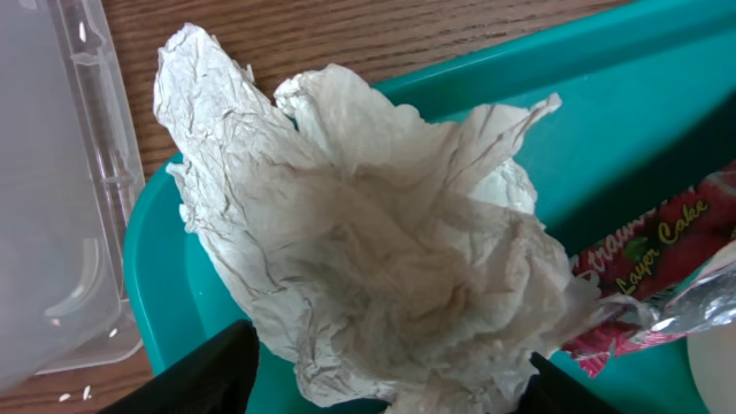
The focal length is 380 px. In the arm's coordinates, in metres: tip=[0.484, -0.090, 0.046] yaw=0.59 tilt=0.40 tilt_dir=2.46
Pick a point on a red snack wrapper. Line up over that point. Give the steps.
Red snack wrapper: pixel (639, 262)
Spot straight below the gripper: (365, 340)
Offset right in the picture ≈ 0.077 m
Offset up in the picture ≈ 0.017 m
Picture right, in the arm's axes = (cos(yaw), sin(yaw)) = (cos(0.59), sin(0.59)) = (0.831, 0.556)
Picture up, in the arm's axes = (-sin(yaw), cos(yaw)) = (-0.556, 0.831)
Move = offset right × picture right + offset up × picture up = 0.077 × (0.831, 0.556) + 0.017 × (-0.556, 0.831) = (0.055, 0.057) m
Target = tip + move = (0.484, -0.090) + (0.055, 0.057) = (0.539, -0.033) m
Distance to move = √(0.055² + 0.057²) = 0.079 m
Lined up to begin with (within 0.02 m)? 0.079 ≥ 0.02, so no
